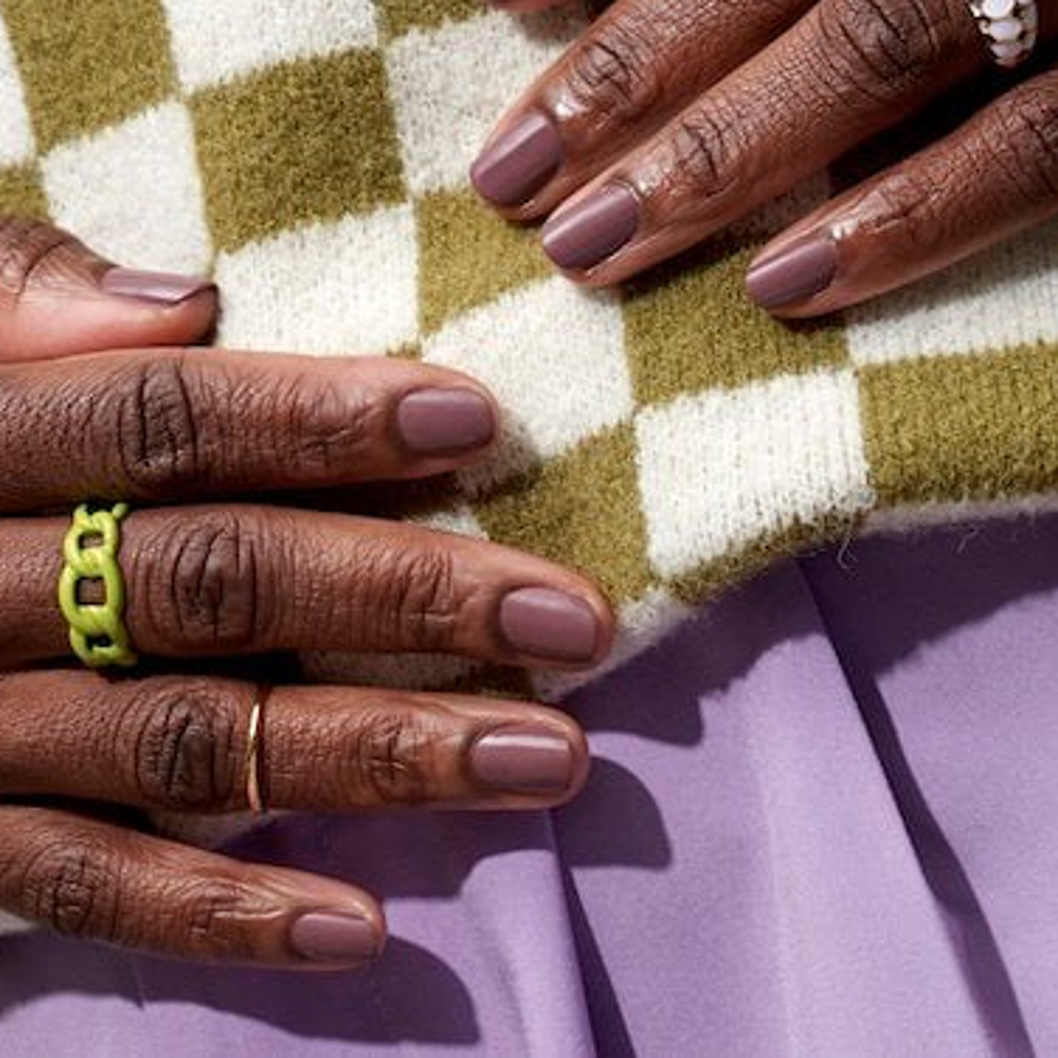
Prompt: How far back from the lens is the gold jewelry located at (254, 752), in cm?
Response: 32.9cm

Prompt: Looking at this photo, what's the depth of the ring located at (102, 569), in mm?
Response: 325mm

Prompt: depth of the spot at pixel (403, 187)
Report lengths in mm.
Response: 342mm

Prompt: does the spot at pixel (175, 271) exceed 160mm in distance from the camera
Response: yes

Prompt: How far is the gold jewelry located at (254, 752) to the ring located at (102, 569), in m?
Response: 0.030m

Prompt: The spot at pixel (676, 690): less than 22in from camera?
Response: yes

